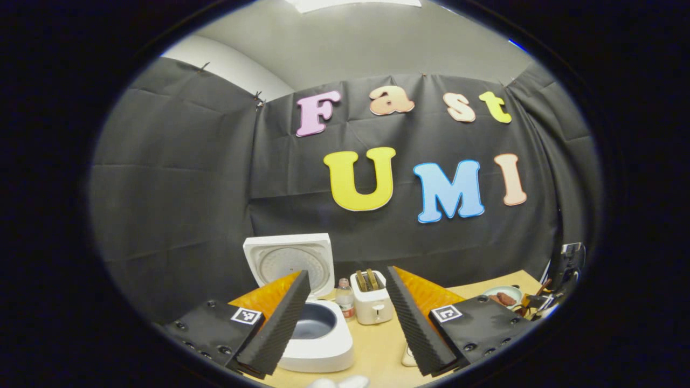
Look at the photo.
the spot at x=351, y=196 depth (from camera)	828mm
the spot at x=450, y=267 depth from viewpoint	678mm
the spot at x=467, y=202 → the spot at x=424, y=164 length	300mm
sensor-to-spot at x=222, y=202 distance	785mm
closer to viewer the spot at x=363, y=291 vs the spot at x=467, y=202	The spot at x=363, y=291
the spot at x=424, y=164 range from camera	747mm
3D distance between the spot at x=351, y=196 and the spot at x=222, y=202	719mm
